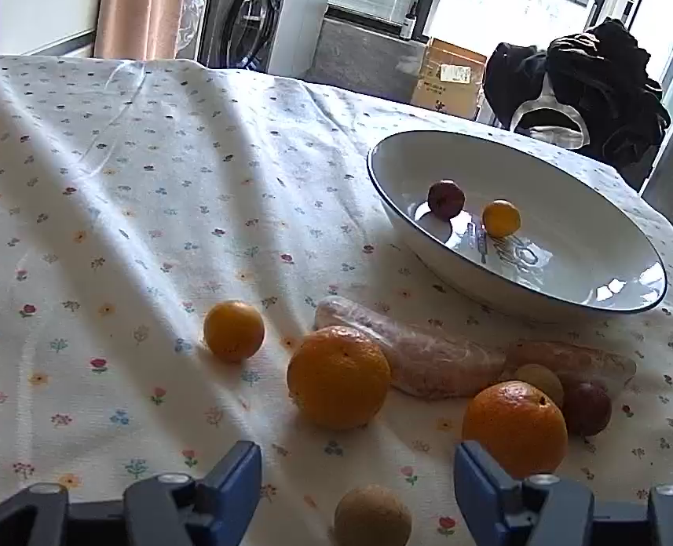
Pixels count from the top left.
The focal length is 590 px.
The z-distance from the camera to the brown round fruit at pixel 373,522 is 6.9 in.
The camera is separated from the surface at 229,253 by 12.1 in.
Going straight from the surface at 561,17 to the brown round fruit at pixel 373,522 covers 115.6 in.
